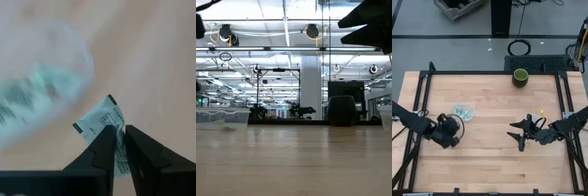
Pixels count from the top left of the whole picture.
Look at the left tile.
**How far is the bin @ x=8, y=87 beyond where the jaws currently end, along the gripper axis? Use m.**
Roughly 0.093 m

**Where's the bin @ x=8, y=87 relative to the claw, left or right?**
Left

